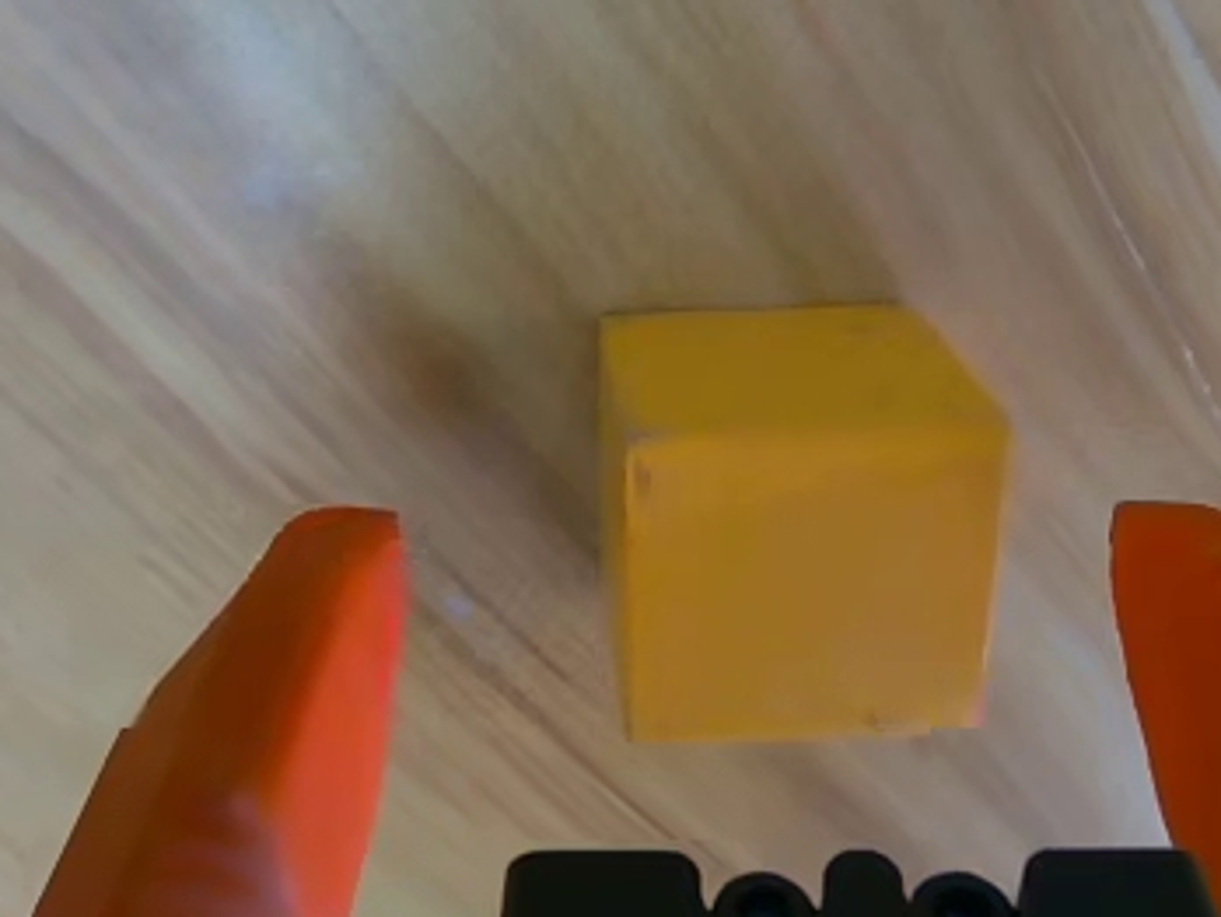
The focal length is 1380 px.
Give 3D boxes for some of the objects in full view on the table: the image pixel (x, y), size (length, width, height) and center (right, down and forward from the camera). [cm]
1. yellow cube: [802, 509]; [4.1, 3.8, 4.0]; [1.9, 0.5, 16.0] cm

